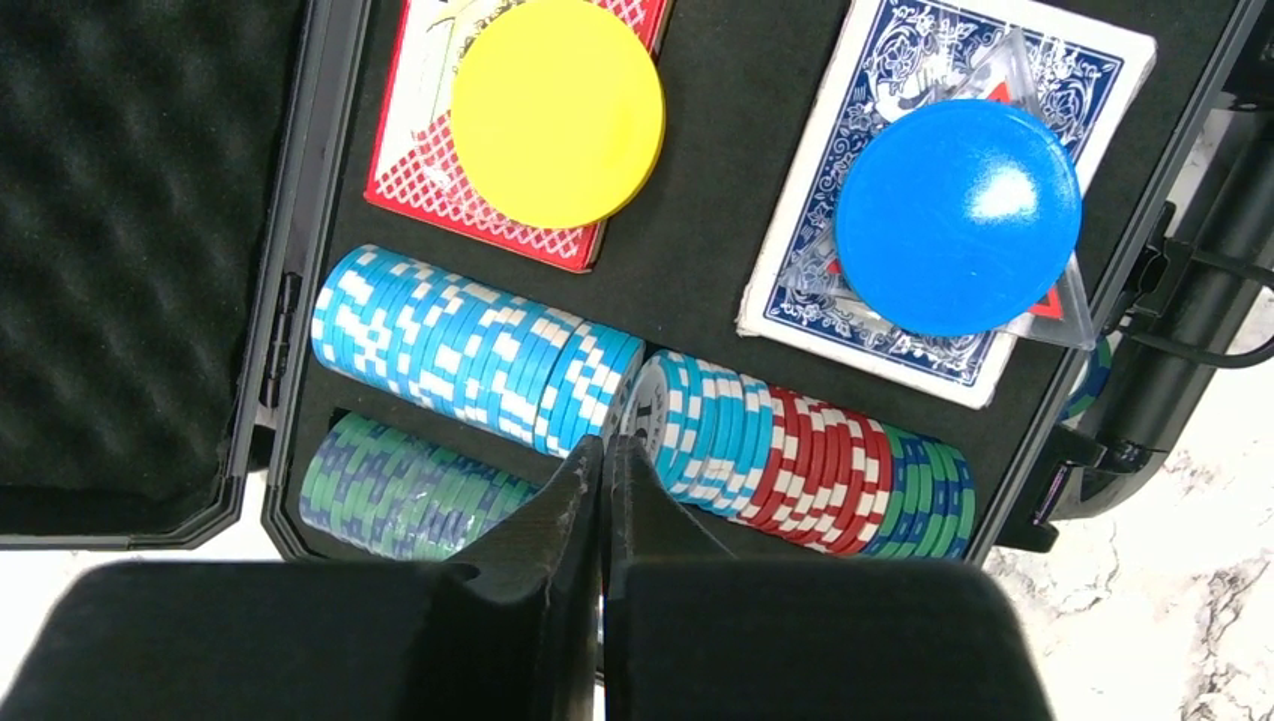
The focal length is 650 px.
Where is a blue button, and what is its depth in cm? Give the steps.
Pixel: (957, 209)
Endpoints: (836, 218), (1079, 218)
Span in the image = 1079 − 836 = 243 px
Real span ≈ 4.9 cm
Distance = focal length × real span ÷ span in the image = 650 × 4.9 ÷ 243 = 13.1 cm
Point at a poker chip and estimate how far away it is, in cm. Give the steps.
Pixel: (480, 353)
Endpoints: (318, 299), (622, 406)
Span in the image = √((622 − 318)² + (406 − 299)²) = 322 px
Real span ≈ 8.7 cm
Distance = focal length × real span ÷ span in the image = 650 × 8.7 ÷ 322 = 17.6 cm
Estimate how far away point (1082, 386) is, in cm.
20.1
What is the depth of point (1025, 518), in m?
0.172
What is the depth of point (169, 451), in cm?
20.2
